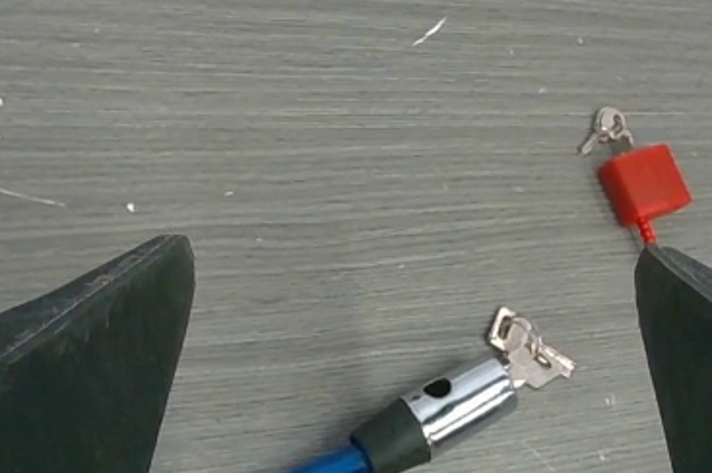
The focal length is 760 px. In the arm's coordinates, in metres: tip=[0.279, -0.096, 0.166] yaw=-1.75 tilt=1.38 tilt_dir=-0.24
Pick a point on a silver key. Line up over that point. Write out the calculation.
Silver key: pixel (532, 361)
Spot straight below the gripper: (281, 398)
Gap right in the picture ~ 0.094 m
Gap up in the picture ~ 0.018 m
Picture right, in the arm's axes = (cos(yaw), sin(yaw)) = (cos(-1.75), sin(-1.75)) = (-0.178, -0.984)
Picture up, in the arm's axes = (-sin(yaw), cos(yaw)) = (0.984, -0.178)
Move = gap right * picture right + gap up * picture up = 0.094 * (-0.178, -0.984) + 0.018 * (0.984, -0.178) = (0.001, -0.096) m
New position = tip + move = (0.279, -0.096) + (0.001, -0.096) = (0.280, -0.192) m
Distance to move = sqrt(0.001**2 + (-0.096)**2) = 0.096 m
Lined up before the move (within 0.02 m)? 0.096 >= 0.02, so no
